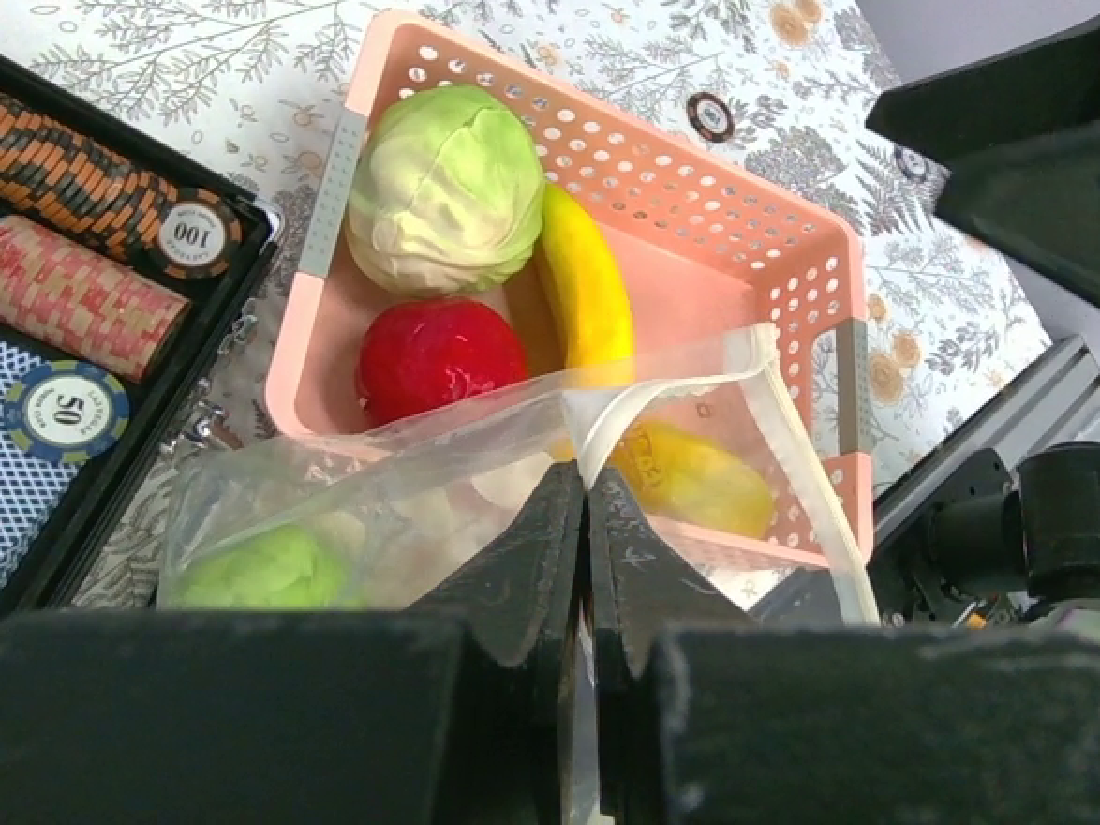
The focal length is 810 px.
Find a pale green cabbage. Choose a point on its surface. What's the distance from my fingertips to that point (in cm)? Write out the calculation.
Where the fingertips would meet: at (584, 485), depth: about 14.9 cm
Pale green cabbage: at (445, 195), depth: about 33.5 cm
Forward = object depth - fingertip depth = 33.5 - 14.9 = 18.6 cm
Right of the fingertips: about -6.1 cm
Down from the fingertips: about -9.7 cm
Straight-line distance = sqrt(forward^2 + right^2 + down^2) = sqrt(18.6^2 + (-6.1)^2 + (-9.7)^2) = 21.8 cm
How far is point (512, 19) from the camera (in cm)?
50.8
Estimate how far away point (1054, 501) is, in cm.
44.5
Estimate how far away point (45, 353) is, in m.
0.305
